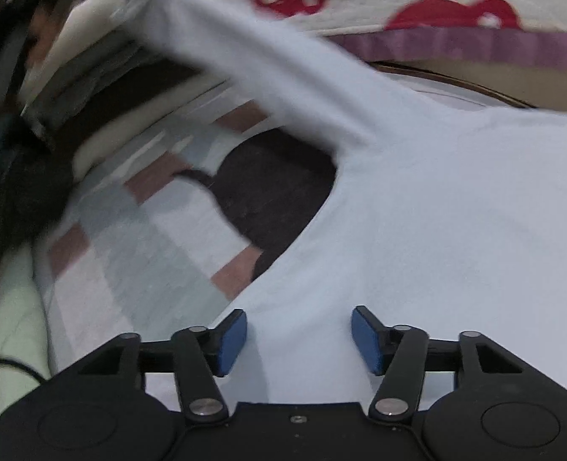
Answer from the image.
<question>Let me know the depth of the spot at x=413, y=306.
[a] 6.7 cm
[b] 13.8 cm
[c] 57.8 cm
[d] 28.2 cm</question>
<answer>b</answer>
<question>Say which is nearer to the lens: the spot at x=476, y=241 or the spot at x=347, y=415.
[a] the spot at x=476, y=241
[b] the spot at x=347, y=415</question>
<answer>b</answer>
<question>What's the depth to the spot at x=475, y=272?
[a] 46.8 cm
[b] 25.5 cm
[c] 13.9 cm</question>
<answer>c</answer>
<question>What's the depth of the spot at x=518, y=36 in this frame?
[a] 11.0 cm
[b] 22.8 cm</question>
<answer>b</answer>
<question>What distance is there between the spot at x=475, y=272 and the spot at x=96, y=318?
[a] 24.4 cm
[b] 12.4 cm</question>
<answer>a</answer>
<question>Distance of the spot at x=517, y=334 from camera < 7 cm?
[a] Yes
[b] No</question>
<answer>b</answer>
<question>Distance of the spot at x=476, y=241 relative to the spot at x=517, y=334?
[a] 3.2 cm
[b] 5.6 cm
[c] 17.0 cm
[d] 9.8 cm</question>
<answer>b</answer>
